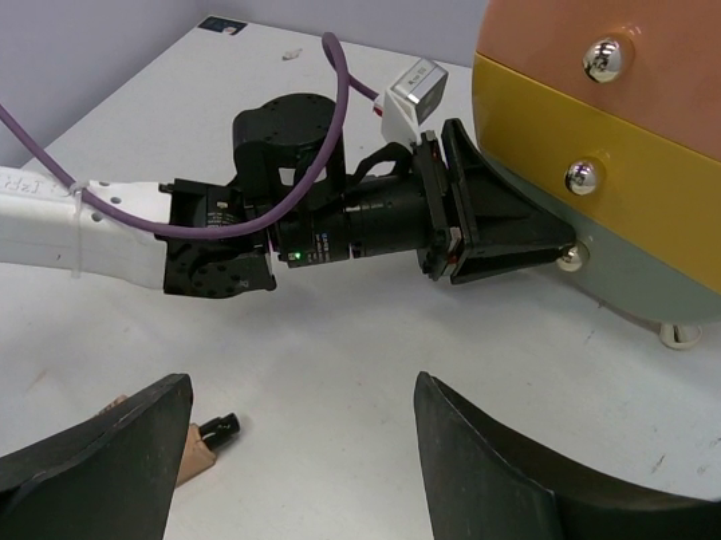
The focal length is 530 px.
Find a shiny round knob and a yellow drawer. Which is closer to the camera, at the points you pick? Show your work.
Shiny round knob: at (582, 177), depth ~ 31.2 cm
Yellow drawer: at (680, 204), depth ~ 28.1 cm
Comparison: 28.1 < 31.2
Closer to the camera: yellow drawer
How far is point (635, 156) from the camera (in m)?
0.285
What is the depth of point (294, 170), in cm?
32.8
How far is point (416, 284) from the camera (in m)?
0.476
